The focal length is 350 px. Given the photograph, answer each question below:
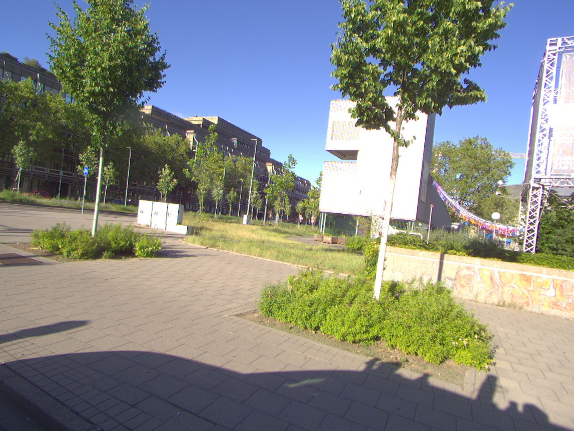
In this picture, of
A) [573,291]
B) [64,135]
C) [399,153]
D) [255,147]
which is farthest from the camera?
[64,135]

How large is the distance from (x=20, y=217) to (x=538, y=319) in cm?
2049

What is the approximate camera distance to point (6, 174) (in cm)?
5820

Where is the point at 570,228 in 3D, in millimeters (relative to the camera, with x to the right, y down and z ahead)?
(10876, 502, 13586)

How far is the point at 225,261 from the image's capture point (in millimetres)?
9393

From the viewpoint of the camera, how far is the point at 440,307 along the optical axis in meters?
4.55

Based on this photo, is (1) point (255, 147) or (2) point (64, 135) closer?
(1) point (255, 147)

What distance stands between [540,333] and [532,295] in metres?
2.04

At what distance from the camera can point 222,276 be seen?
741 centimetres

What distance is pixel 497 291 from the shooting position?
7704mm

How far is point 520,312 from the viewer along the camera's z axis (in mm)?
7203

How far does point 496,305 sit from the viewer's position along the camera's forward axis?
7.68 metres

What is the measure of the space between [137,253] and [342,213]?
27.6 m

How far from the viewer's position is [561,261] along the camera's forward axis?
11534 millimetres

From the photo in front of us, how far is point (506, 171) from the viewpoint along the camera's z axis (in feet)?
220

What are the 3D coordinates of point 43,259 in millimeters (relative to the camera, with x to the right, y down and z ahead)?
(-4862, 846, 7024)

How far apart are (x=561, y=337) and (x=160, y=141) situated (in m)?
79.9

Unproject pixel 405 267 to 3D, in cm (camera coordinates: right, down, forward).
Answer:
(291, 124, 869)

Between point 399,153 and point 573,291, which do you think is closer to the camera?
point 399,153

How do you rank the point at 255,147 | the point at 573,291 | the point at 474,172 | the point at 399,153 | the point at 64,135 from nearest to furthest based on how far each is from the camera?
the point at 399,153
the point at 573,291
the point at 255,147
the point at 64,135
the point at 474,172

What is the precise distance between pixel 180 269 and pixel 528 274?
7384 mm

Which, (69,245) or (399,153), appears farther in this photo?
(69,245)

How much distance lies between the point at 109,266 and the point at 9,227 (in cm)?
769
